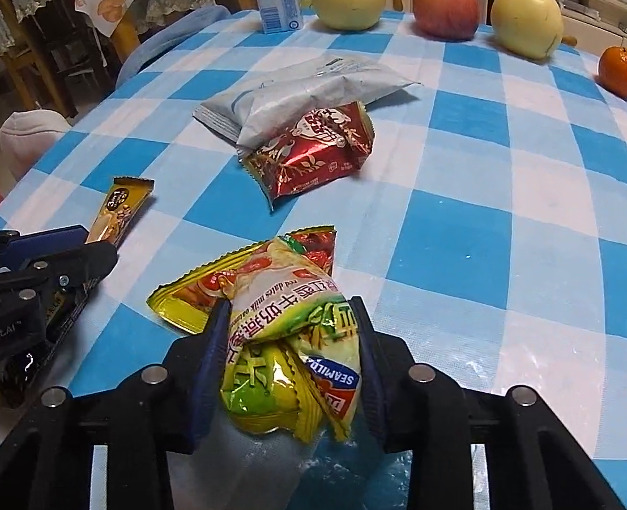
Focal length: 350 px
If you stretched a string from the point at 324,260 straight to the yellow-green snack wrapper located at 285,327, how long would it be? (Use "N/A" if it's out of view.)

Approximately 1.9 inches

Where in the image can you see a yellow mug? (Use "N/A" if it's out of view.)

N/A

